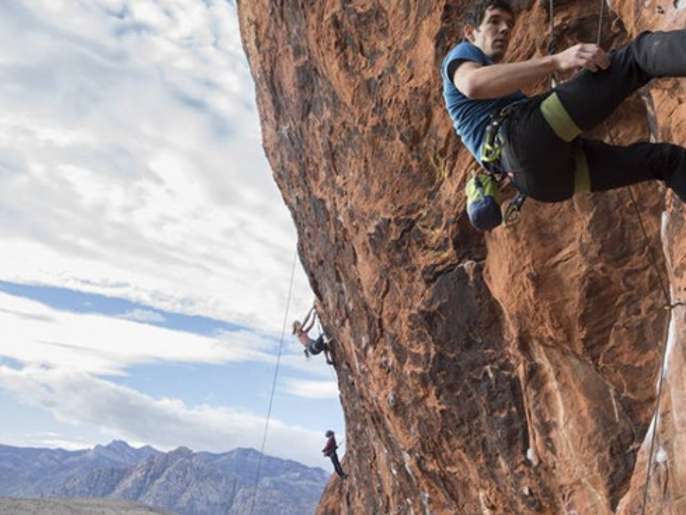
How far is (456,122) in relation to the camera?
15.7 feet

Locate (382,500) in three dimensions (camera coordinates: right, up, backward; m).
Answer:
(0.90, -5.45, -13.58)

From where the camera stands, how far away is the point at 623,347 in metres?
6.05

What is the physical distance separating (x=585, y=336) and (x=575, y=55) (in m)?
3.56

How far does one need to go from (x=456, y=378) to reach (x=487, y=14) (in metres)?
5.03

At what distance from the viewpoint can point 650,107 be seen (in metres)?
5.48

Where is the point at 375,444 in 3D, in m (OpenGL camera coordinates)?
(0.74, -4.16, -13.47)

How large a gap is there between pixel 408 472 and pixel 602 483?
196 inches

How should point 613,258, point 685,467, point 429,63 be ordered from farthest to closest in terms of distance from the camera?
point 429,63
point 613,258
point 685,467

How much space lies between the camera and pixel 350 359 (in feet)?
42.3

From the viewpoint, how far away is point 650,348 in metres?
5.88

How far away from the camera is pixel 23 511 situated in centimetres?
6315

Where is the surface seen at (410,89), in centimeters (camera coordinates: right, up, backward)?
(89, 219, -786)

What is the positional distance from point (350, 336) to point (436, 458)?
10.7ft

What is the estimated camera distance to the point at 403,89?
7.98 metres

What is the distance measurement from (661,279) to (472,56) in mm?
3098

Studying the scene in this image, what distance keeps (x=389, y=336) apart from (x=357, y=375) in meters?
3.31

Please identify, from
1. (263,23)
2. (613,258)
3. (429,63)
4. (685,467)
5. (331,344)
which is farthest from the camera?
(331,344)

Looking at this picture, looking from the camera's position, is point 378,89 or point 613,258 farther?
point 378,89

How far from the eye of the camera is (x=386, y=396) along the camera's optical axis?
9.93 metres

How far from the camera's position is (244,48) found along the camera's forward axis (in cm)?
1482

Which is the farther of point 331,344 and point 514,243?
point 331,344

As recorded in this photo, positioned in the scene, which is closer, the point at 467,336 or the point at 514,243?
the point at 514,243
